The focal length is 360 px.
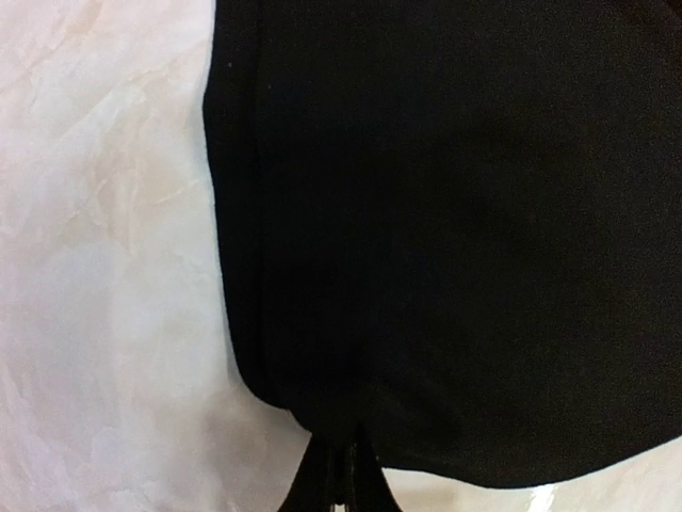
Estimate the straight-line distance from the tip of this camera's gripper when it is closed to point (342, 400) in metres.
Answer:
0.01

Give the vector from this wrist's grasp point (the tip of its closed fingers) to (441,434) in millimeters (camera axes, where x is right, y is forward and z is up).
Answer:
(30, 1, -1)

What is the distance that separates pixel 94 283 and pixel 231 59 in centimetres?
8.0

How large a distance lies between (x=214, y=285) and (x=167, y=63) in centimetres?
7.1

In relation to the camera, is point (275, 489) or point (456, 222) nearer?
point (275, 489)

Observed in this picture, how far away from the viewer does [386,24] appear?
0.302 ft

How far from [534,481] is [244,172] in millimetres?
137

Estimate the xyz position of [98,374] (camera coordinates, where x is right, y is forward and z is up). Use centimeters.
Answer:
(-7.7, 9.4, -4.0)

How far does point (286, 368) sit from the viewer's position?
0.305ft

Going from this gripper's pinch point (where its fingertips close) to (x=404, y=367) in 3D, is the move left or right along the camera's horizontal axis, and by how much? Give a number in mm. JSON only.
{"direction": "right", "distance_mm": 17}

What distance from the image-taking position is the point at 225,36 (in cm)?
9.4

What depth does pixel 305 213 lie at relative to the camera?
0.306 feet

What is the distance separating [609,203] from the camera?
0.09 meters

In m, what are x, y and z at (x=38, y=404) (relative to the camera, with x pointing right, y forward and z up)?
(-0.111, 0.094, -0.057)

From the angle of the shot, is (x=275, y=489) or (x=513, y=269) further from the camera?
(x=513, y=269)

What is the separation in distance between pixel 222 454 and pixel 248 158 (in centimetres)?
8.8

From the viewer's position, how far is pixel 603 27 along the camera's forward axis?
9.3 cm

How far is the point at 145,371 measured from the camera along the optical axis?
95 millimetres

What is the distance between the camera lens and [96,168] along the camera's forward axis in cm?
9.5

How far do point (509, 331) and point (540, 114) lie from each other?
0.07 m

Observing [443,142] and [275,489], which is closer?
[275,489]

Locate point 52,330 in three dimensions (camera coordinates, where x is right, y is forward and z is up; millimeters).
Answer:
(-96, 94, -27)

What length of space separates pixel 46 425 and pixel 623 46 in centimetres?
26.0

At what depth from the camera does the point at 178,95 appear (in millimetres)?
96

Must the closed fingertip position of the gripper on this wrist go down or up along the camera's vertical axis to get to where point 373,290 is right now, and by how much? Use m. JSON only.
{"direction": "up", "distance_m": 0.042}
